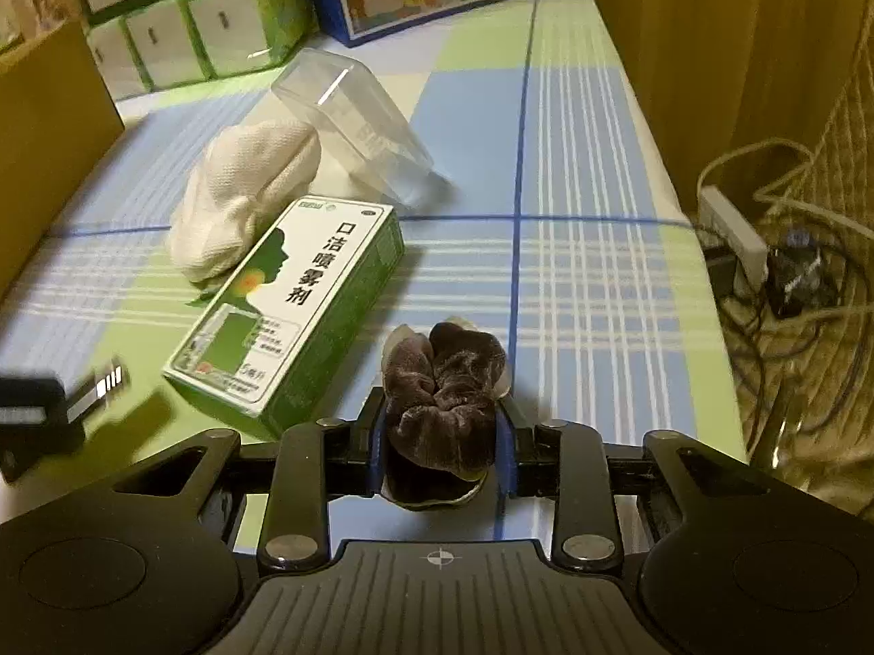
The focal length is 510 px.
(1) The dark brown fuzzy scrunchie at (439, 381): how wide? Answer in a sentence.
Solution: The dark brown fuzzy scrunchie at (439, 381) has a width of 2.8 cm.
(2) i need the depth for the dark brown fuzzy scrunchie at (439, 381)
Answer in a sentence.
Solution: The camera's distance to the dark brown fuzzy scrunchie at (439, 381) comes out to 13.5 cm.
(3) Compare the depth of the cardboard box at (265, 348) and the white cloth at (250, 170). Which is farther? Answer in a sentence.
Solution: Of the cardboard box at (265, 348) and the white cloth at (250, 170), the one farther from the camera is the white cloth.
